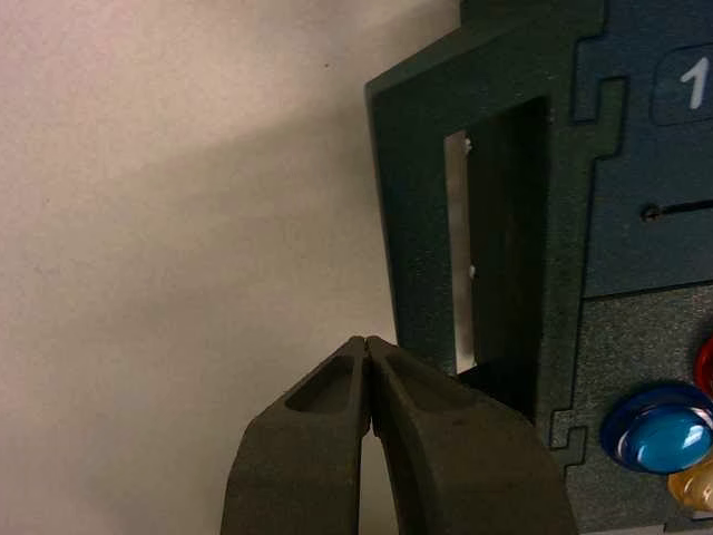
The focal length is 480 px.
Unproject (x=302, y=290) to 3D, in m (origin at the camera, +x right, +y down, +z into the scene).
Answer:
(-0.025, 0.010, 0.220)

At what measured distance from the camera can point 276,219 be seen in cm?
20.4

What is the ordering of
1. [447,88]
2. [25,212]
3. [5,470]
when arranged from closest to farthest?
[447,88] < [25,212] < [5,470]

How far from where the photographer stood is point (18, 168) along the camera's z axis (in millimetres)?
188

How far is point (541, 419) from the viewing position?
145 millimetres

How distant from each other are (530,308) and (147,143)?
152mm

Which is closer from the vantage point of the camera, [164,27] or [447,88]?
[447,88]

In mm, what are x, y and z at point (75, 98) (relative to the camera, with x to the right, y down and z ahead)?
(-106, -64, 177)

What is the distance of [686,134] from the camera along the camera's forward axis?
10.8 cm

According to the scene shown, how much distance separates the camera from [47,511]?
0.281 m

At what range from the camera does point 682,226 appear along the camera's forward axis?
0.389ft

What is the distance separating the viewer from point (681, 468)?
5.72 inches

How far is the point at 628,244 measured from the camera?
120 mm

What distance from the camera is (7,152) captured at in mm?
185

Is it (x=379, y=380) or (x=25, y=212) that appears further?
(x=25, y=212)

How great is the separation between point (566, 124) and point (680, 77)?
0.024 m

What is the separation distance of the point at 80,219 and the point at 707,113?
8.40 inches

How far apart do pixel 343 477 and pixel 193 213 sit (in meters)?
0.156

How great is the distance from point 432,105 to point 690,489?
14.7cm

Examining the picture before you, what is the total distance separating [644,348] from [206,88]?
0.168 meters

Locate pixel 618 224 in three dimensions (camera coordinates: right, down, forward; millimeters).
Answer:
(62, -10, 117)

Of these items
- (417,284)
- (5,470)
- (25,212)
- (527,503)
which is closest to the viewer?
(527,503)

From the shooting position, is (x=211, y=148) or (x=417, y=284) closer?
(x=417, y=284)
